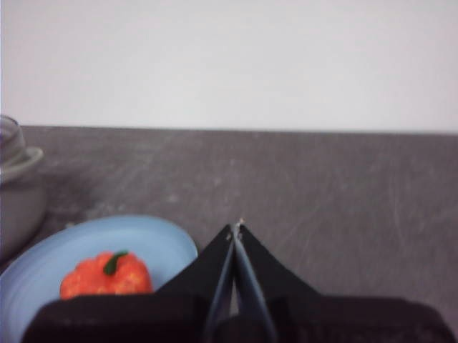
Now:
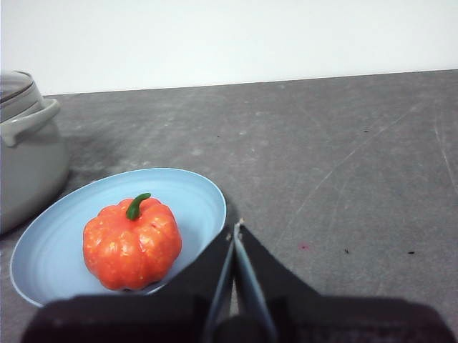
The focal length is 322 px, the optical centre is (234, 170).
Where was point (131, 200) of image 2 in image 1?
[108, 255]
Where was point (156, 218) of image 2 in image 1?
[132, 274]
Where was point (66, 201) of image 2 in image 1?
[42, 246]
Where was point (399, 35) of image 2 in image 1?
[362, 98]
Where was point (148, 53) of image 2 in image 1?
[131, 95]
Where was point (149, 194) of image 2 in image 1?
[126, 251]
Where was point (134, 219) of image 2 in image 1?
[110, 274]
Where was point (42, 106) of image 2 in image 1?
[27, 156]
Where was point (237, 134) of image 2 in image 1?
[212, 182]
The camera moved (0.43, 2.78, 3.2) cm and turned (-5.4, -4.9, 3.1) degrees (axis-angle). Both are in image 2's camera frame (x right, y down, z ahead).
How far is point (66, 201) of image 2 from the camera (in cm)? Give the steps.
Match in image 1: (42, 246)
Lens distortion: small
With the camera's turn undone = (42, 246) rotated by (5.4, 4.9, -3.1) degrees = (84, 221)
Parallax in y = 221 - 201 = 20 px
Pixels from centre = 221 - 170 = 51 px
Depth = (focal length * move down - pixels from centre * move ahead) / parallax = (322 * 2.78 - 51 * 3.2) / 20 = (895.16 - 163.2) / 20 = 731.96 / 20 = 36.6 cm
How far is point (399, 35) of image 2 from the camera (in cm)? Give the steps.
Match in image 1: (362, 98)
Lens distortion: small
With the camera's turn undone = (362, 98) rotated by (5.4, 4.9, -3.1) degrees = (394, 54)
Parallax in y = 54 - 35 = 19 px
Pixels from centre = 54 - 170 = -116 px
Depth = (focal length * move down - pixels from centre * move ahead) / parallax = (322 * 2.78 - (-116) * 3.2) / 19 = (895.16 - (-371.2)) / 19 = 1266.36 / 19 = 66.7 cm
